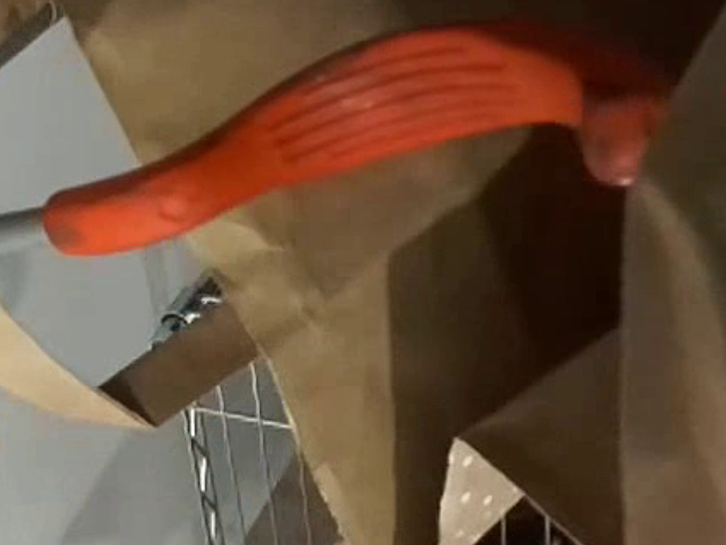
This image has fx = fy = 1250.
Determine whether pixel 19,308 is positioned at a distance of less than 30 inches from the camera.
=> No
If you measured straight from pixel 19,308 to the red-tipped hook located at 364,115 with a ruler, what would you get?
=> 28.5 inches
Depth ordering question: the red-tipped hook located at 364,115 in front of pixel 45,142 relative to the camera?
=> Yes
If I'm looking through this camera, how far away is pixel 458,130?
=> 9.5 inches
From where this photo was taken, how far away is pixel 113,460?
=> 46.1 inches
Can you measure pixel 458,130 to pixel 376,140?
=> 0.6 inches
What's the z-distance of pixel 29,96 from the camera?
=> 33.7 inches
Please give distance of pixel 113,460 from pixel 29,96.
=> 17.2 inches
